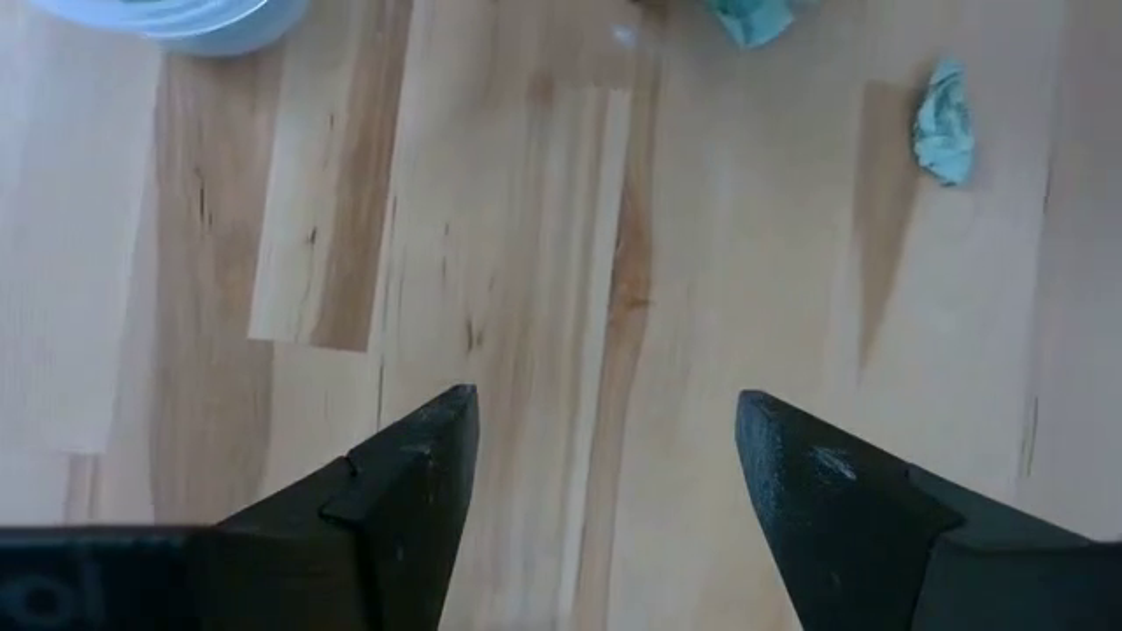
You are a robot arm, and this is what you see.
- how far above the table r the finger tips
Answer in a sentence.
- The tips are 0.106 meters up.
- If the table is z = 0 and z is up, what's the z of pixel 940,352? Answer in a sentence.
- Its height is 0.000 meters.
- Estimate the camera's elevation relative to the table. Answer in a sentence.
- The camera is at 0.214 meters.
